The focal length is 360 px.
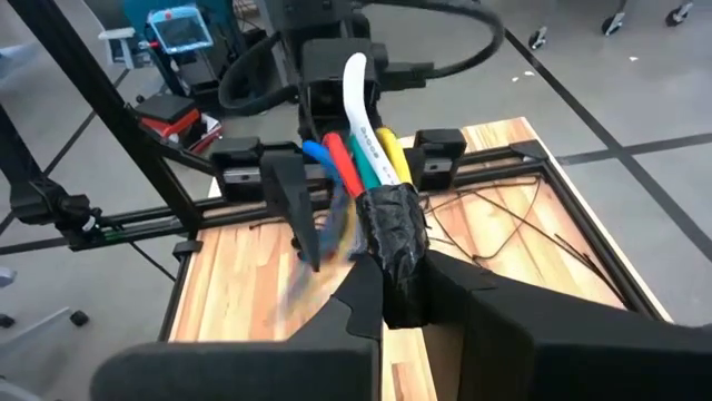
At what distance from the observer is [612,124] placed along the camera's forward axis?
2032mm

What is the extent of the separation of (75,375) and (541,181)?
1.881 meters

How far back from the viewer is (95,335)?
5.255ft

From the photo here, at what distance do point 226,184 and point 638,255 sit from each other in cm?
175.2

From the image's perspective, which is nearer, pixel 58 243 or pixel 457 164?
pixel 457 164

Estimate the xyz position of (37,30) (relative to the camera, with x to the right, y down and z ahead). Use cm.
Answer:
(-41.2, -22.1, 45.9)

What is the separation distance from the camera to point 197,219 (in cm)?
75.2

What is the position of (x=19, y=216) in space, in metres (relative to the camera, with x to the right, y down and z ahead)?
(-0.617, 0.025, 0.650)

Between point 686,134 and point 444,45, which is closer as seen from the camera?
point 686,134

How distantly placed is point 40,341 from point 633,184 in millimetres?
2860

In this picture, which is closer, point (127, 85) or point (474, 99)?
point (474, 99)

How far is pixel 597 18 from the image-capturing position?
288.4 centimetres

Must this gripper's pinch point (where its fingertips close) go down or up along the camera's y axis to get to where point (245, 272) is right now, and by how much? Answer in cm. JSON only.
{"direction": "down", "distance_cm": 11.1}

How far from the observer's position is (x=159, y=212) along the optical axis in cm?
79.0

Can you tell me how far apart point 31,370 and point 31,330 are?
166 millimetres

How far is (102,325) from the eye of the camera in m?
1.634

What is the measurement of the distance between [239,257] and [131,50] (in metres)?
2.568

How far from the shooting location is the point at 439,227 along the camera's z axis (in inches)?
26.55

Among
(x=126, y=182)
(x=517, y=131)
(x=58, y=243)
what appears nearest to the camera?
(x=517, y=131)

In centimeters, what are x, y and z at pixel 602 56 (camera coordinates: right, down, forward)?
(172.9, -103.5, 251.9)

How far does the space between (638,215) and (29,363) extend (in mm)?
2756

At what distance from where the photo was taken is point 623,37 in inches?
103.97

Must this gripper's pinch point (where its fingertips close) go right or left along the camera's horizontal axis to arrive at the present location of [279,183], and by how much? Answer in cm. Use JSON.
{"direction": "left", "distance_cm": 6.2}

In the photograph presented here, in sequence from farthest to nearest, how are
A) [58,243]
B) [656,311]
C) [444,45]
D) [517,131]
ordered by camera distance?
1. [444,45]
2. [58,243]
3. [517,131]
4. [656,311]

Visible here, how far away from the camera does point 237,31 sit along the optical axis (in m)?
2.325

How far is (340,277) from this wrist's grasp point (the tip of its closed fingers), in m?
0.538

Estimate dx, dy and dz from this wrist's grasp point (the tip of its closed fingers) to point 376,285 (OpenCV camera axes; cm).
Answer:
(-0.6, 0.0, -3.0)
